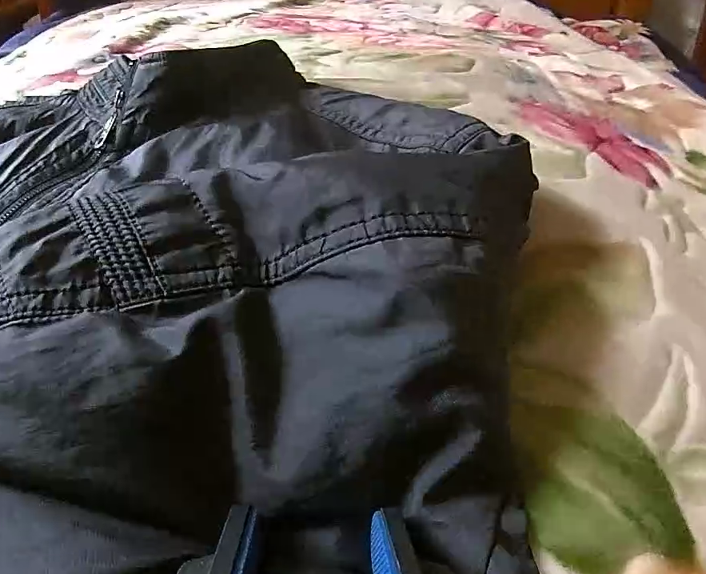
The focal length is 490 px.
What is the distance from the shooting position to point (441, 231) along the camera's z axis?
0.466 feet

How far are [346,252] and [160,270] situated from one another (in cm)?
5.5

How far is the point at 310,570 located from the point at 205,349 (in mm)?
62

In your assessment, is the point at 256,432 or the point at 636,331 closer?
the point at 256,432

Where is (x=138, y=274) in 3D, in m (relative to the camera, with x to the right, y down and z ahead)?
(-0.063, -0.006, 0.138)

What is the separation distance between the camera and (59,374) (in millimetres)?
112

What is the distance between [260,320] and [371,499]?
57mm

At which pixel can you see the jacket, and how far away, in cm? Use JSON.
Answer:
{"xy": [80, 332], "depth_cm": 12.2}

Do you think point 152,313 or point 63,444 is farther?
point 152,313

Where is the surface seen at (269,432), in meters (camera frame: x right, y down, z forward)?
(-0.020, 0.035, 0.115)

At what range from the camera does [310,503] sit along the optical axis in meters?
0.105

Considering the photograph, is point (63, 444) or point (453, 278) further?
point (453, 278)

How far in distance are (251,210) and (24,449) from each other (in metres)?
0.096

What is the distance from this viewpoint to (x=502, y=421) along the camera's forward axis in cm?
12.0

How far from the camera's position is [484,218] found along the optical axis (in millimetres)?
150

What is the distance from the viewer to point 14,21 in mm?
1200

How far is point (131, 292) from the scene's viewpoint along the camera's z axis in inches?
5.30

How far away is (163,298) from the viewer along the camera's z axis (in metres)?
0.136
